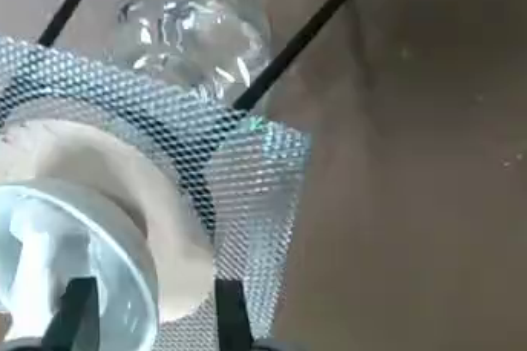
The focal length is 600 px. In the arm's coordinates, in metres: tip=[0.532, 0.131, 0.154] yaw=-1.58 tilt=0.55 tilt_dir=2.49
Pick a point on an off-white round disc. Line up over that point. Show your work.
Off-white round disc: pixel (175, 244)
Going straight down, the gripper lands at: (158, 307)
Offset right in the image ≈ 0.000 m
Offset up in the image ≈ 0.009 m
Image right, in the arm's axes = (cos(yaw), sin(yaw)) = (cos(-1.58), sin(-1.58)) = (-0.009, -1.000)
Image up, in the arm's axes = (-sin(yaw), cos(yaw)) = (1.000, -0.009)
Move = offset right × image right + offset up × image up = 0.000 × (-0.009, -1.000) + 0.009 × (1.000, -0.009) = (0.009, 0.000) m
New position = tip + move = (0.532, 0.131) + (0.009, 0.000) = (0.541, 0.131) m
Length of the move = √(0.009² + 0.000²) = 0.009 m
Lined up before the move (within 0.02 m)? 0.009 < 0.02, so yes
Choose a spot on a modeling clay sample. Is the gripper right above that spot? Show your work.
Modeling clay sample: pixel (34, 284)
Going straight down, the gripper lands at: (158, 307)
Offset right in the image ≈ -0.028 m
Offset up in the image ≈ 0.010 m
Image right, in the arm's axes = (cos(yaw), sin(yaw)) = (cos(-1.58), sin(-1.58)) = (-0.009, -1.000)
Image up, in the arm's axes = (-sin(yaw), cos(yaw)) = (1.000, -0.009)
Move = offset right × image right + offset up × image up = -0.028 × (-0.009, -1.000) + 0.010 × (1.000, -0.009) = (0.010, 0.028) m
New position = tip + move = (0.532, 0.131) + (0.010, 0.028) = (0.542, 0.159) m
Length of the move = √(0.010² + 0.028²) = 0.030 m
Lined up (within 0.02 m)? 0.030 ≥ 0.02, so no
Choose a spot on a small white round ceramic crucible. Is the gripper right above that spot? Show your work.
Small white round ceramic crucible: pixel (111, 299)
Going straight down, the gripper lands at: (158, 307)
Offset right in the image ≈ -0.012 m
Offset up in the image ≈ 0.000 m
Image right, in the arm's axes = (cos(yaw), sin(yaw)) = (cos(-1.58), sin(-1.58)) = (-0.009, -1.000)
Image up, in the arm's axes = (-sin(yaw), cos(yaw)) = (1.000, -0.009)
Move = offset right × image right + offset up × image up = -0.012 × (-0.009, -1.000) + 0.000 × (1.000, -0.009) = (0.000, 0.012) m
New position = tip + move = (0.532, 0.131) + (0.000, 0.012) = (0.532, 0.143) m
Length of the move = √(0.000² + 0.012²) = 0.012 m
Lined up (within 0.02 m)? 0.012 < 0.02, so yes
